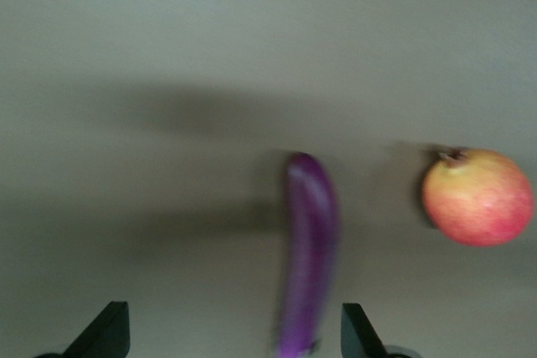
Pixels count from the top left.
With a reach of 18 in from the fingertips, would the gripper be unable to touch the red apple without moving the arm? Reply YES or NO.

NO.

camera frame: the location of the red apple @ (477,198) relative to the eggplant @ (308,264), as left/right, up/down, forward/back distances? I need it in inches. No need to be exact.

5 in to the right, 2 in up, 1 in back.

